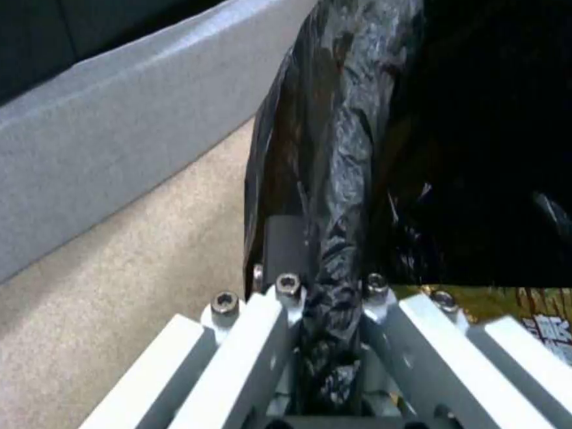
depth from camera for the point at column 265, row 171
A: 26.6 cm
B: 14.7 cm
B
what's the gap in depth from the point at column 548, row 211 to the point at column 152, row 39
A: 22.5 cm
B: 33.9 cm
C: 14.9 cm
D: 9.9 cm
A
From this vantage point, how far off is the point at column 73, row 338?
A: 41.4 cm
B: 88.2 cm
A
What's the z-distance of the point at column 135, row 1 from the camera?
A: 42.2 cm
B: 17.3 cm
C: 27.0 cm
A
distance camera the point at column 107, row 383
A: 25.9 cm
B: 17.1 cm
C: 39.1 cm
C
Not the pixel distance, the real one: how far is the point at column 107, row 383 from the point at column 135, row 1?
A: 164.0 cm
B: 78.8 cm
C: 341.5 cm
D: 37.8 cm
D
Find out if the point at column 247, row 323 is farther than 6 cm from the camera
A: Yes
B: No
A
